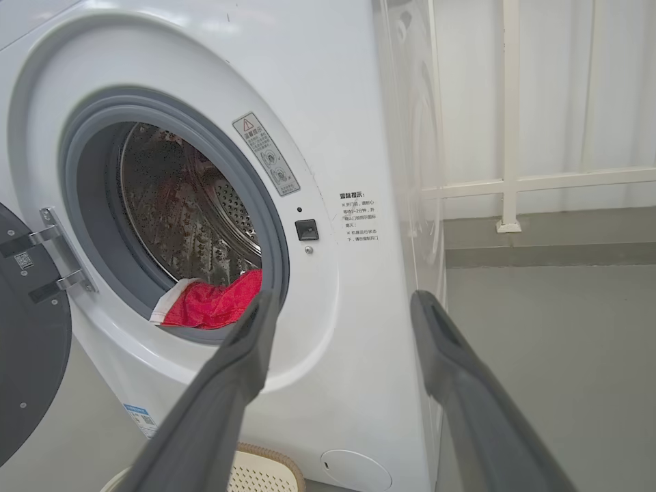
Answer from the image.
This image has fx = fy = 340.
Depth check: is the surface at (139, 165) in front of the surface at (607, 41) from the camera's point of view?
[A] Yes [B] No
[A]
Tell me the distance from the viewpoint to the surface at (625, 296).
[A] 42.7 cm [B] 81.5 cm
[B]
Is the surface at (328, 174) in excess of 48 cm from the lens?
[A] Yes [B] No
[B]
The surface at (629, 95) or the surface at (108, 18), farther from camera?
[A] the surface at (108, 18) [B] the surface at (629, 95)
[B]
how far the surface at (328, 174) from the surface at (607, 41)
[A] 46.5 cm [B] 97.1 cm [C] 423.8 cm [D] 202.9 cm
[B]
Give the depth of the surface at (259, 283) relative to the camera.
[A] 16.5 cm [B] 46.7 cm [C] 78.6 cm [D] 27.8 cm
[B]
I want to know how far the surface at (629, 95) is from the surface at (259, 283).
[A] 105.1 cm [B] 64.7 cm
[A]
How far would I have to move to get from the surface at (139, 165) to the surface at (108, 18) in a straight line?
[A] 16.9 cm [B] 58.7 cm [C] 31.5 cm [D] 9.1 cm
[C]
